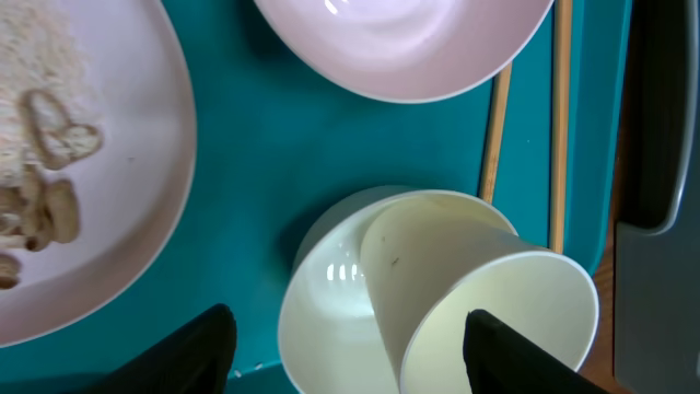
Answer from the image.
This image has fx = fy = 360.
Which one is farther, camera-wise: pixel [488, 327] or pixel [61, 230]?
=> pixel [61, 230]
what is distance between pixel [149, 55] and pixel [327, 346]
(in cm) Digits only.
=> 15.2
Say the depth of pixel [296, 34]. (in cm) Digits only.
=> 12.8
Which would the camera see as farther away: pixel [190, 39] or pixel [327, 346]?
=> pixel [327, 346]
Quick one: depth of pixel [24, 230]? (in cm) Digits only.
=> 14.0
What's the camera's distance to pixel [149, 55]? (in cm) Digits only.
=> 13.6
